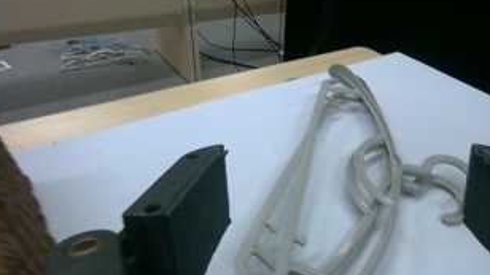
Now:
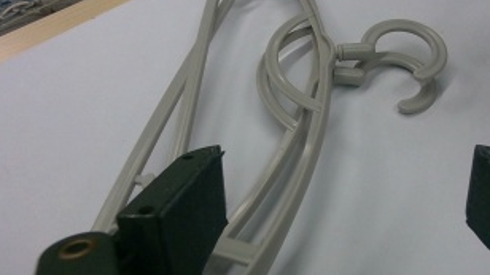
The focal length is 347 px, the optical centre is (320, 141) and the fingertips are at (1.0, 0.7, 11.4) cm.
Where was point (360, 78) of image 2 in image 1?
[416, 190]
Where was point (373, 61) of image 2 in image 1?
[426, 180]
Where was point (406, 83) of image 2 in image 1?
[448, 201]
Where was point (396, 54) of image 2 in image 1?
[444, 179]
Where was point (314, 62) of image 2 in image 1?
[385, 171]
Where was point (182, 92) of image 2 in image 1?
[296, 169]
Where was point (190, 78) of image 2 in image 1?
[302, 159]
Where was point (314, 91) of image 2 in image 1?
[386, 191]
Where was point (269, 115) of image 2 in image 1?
[351, 201]
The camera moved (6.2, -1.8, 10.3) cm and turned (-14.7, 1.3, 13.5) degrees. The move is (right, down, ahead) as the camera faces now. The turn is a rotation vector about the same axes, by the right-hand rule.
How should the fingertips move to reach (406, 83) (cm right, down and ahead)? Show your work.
Match in image 1: (448, 201)
Lens distortion: small
Corrected for the turn = (448, 201) rotated by (14.7, -1.3, -13.5) degrees = (439, 82)
Disparity in x = 439 − 406 = 33 px
Pixels from centre = 439 − 320 = 119 px
Depth = (focal length × move right − pixels from centre × move ahead) / disparity = (347 × 6.2 − 119 × 10.3) / 33 = (2151.4 − 1225.7) / 33 = 925.7 / 33 = 28.1 cm
Right of the camera = (x − centre x) × depth / focal length = (406 − 320) × 28.1 / 347 = 7.0 cm
Down from the camera = (y − centre y) × depth / focal length = (83 − 141) × 28.1 / 347 = -4.7 cm
Offset = (right, down, depth) − fingertips = (7.0, -4.7, 28.1) − (1.0, 0.7, 11.4) = (6.0, -5.4, 16.7) cm
Between the fingers? no
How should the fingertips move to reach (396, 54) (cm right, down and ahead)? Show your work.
Match in image 1: (444, 179)
Lens distortion: small
Corrected for the turn = (444, 179) rotated by (14.7, -1.3, -13.5) degrees = (432, 61)
Disparity in x = 432 − 396 = 36 px
Pixels from centre = 432 − 320 = 112 px
Depth = (focal length × move right − pixels from centre × move ahead) / disparity = (347 × 6.2 − 112 × 10.3) / 36 = (2151.4 − 1153.6) / 36 = 997.8 / 36 = 27.7 cm
Right of the camera = (x − centre x) × depth / focal length = (396 − 320) × 27.7 / 347 = 6.1 cm
Down from the camera = (y − centre y) × depth / focal length = (54 − 141) × 27.7 / 347 = -6.9 cm
Offset = (right, down, depth) − fingertips = (6.1, -6.9, 27.7) − (1.0, 0.7, 11.4) = (5.1, -7.6, 16.3) cm
Between the fingers? no
